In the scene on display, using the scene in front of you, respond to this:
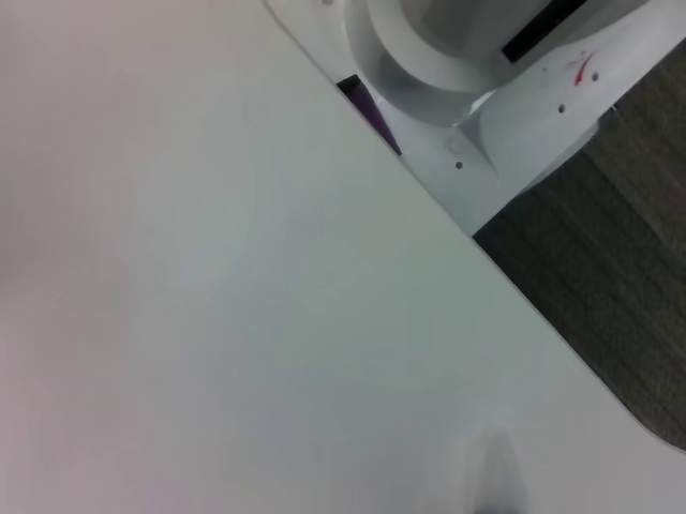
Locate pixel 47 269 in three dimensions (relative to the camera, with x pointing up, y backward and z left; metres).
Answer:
(-0.003, -0.177, 0.077)

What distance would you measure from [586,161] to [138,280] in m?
1.10

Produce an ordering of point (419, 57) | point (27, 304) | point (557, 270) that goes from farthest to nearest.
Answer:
point (557, 270)
point (419, 57)
point (27, 304)

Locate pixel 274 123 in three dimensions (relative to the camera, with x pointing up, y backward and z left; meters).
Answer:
(0.040, -0.189, 0.018)

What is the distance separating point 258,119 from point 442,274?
0.231ft

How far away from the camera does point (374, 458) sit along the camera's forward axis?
187 millimetres

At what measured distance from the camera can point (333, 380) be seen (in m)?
0.19

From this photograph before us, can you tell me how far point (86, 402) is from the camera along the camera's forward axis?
0.577 feet

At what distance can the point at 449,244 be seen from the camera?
7.69 inches

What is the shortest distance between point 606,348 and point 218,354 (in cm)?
110.1

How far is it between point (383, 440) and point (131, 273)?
8.5 centimetres

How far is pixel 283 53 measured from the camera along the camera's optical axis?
0.19 metres

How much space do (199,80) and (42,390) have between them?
95 mm

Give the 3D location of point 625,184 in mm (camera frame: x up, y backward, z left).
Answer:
(133, -1158, -508)

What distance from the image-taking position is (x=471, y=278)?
0.20 m

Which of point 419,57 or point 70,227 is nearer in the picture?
point 70,227

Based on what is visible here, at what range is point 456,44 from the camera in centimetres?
61.7

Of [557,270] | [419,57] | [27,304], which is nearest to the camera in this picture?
[27,304]

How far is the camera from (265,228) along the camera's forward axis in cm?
18.7

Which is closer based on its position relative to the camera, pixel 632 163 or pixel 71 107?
pixel 71 107

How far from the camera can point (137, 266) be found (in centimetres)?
18.1
